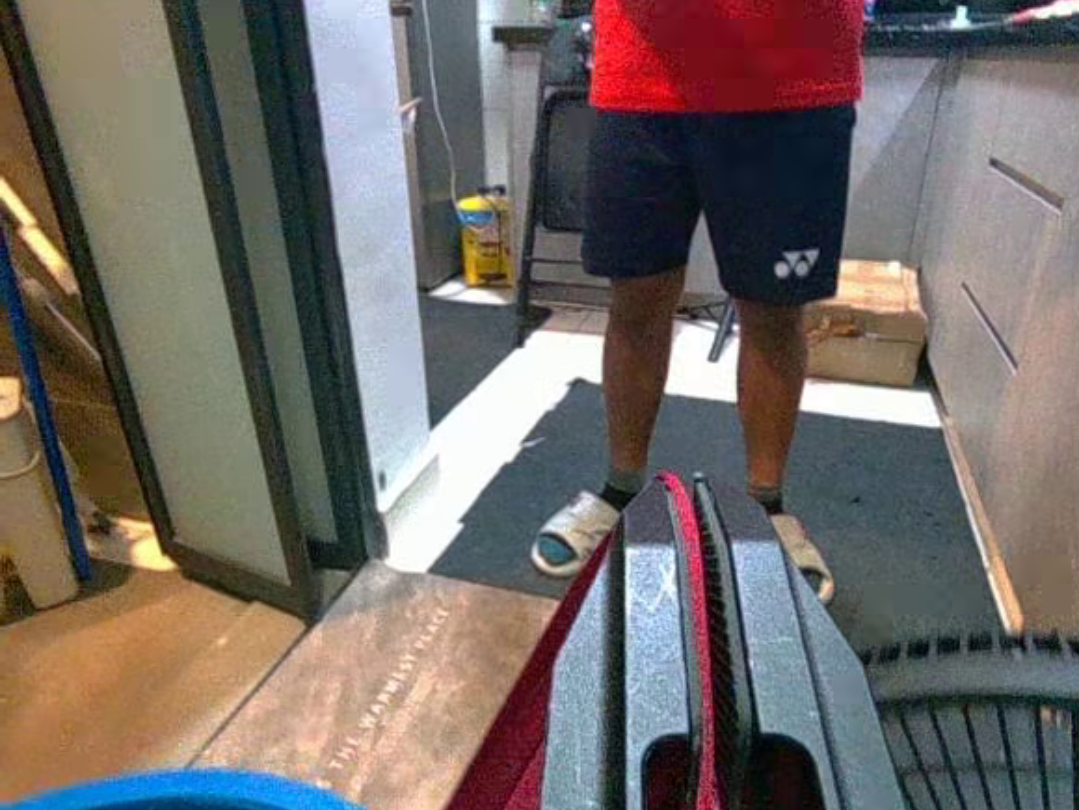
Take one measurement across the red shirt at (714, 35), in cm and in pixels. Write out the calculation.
Physical size ~ 31.7 cm
Edge pixels: (596, 35), (860, 35)
Size in pixels = 860 - 596 = 264 px
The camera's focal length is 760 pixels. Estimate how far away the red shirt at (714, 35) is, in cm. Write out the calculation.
Depth = focal length * physical size / size in pixels = 760 * 31.7 / 264 = 91.3 cm
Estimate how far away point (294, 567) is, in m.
1.042
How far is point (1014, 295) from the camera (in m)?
1.176
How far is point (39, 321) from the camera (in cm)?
113.3
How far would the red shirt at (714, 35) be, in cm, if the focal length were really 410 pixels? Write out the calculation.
Depth = focal length * physical size / size in pixels = 410 * 31.7 / 264 = 49.2 cm
